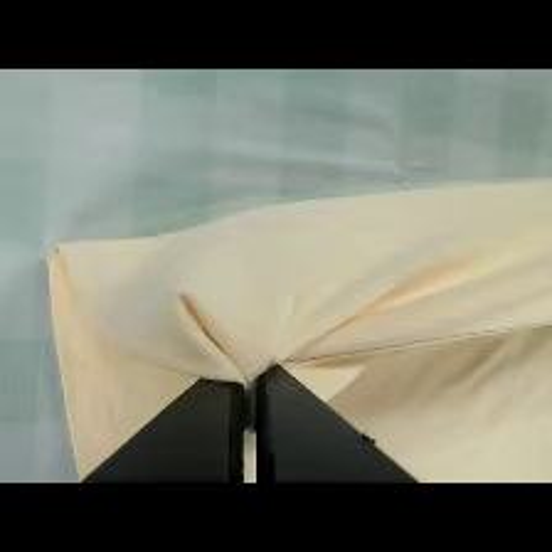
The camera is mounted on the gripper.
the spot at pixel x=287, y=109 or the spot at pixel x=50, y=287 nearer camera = spot at pixel x=50, y=287
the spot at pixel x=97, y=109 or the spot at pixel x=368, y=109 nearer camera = spot at pixel x=97, y=109
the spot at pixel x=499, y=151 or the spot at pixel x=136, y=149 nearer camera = spot at pixel x=136, y=149
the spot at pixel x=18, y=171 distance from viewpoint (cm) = 25.2
